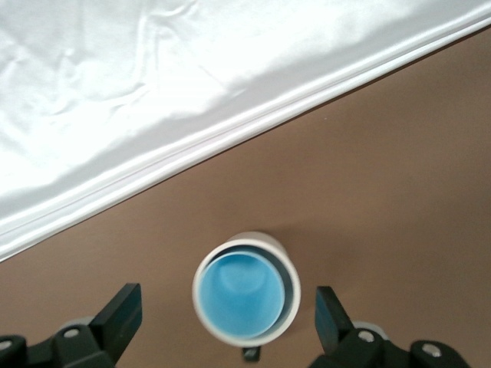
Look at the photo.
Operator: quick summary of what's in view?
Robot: A white mug with a blue inside sits on a brown surface between two black gripper fingers, with white fabric across the top.
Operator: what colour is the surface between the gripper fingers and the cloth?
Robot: Brown
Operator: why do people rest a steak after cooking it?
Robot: Resting lets the juices settle so less runs out when it's cut.
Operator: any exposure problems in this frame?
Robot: Yes, parts of the fabric at the top look blown out.
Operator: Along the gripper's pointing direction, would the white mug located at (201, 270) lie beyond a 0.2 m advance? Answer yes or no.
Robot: No.
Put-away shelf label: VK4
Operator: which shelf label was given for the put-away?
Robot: VK4
